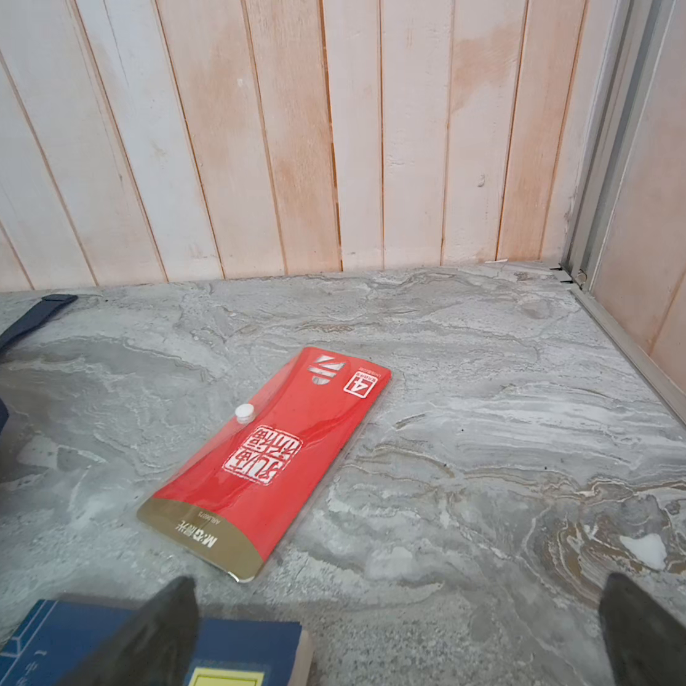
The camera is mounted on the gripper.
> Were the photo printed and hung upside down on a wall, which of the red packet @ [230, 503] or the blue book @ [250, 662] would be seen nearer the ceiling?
the blue book
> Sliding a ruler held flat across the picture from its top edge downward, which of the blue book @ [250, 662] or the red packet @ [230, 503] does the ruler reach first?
the red packet
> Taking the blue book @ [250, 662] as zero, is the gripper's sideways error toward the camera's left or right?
right
